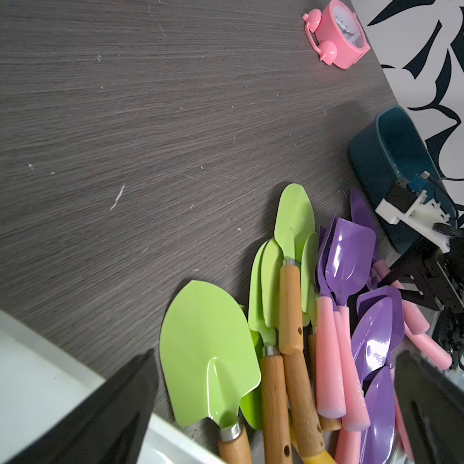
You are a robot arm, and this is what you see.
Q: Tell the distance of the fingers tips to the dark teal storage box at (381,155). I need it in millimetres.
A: 364 mm, roughly.
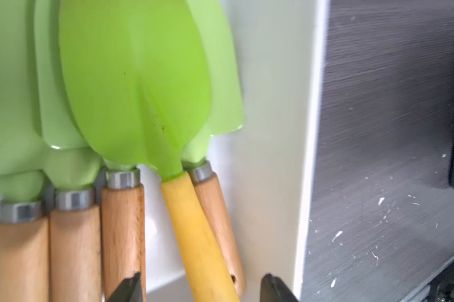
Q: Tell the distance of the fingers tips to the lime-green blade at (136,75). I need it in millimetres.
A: 90 mm, roughly.
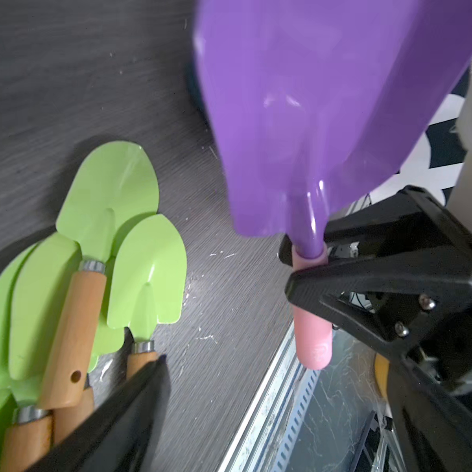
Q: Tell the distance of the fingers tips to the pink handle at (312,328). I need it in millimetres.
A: 47 mm, roughly.
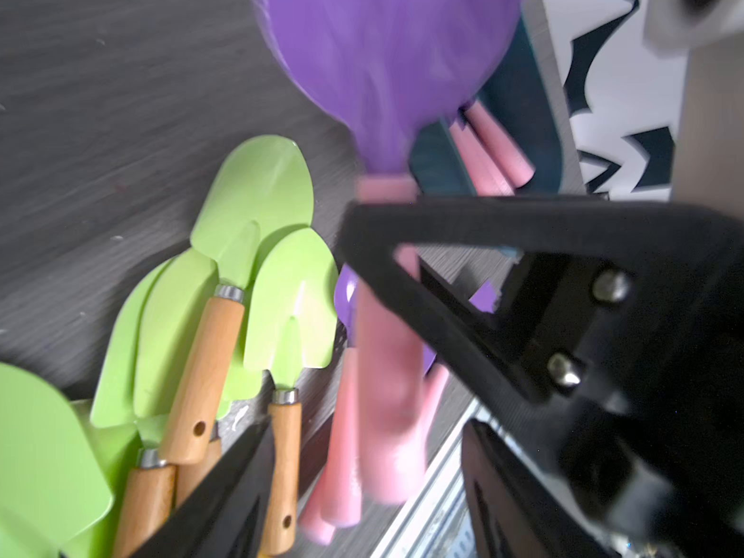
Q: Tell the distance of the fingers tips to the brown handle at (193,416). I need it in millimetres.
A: 110 mm, roughly.
